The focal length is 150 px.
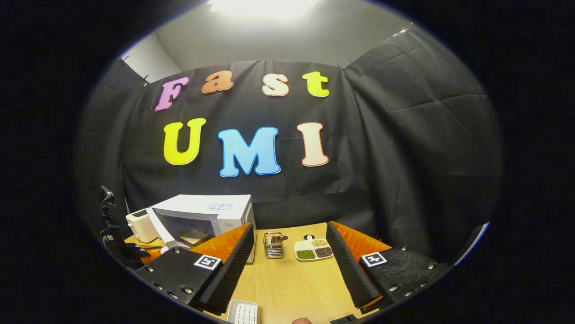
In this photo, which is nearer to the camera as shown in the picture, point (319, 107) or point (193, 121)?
point (193, 121)

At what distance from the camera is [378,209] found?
716 millimetres

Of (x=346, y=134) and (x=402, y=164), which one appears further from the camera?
(x=346, y=134)

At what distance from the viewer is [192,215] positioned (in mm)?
375

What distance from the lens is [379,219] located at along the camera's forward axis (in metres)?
0.693

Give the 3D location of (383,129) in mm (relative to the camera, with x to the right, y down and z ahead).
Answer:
(558, -235, 696)

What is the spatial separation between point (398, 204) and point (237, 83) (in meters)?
1.300

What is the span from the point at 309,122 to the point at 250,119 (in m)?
0.360

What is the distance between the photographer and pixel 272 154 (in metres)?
0.803

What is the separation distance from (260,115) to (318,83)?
531 mm

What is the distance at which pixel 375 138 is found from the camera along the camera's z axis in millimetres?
755

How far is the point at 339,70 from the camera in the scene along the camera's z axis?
945mm

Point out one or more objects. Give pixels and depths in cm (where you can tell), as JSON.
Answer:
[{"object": "microwave", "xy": [211, 211], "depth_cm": 41.4}, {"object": "desk", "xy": [292, 283]}]

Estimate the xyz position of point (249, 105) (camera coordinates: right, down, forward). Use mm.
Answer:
(-241, -419, 797)

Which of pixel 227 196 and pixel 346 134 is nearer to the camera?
pixel 227 196

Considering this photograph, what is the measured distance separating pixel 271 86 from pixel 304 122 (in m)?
0.368

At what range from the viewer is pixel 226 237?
10.8 cm

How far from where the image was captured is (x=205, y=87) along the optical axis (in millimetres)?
739
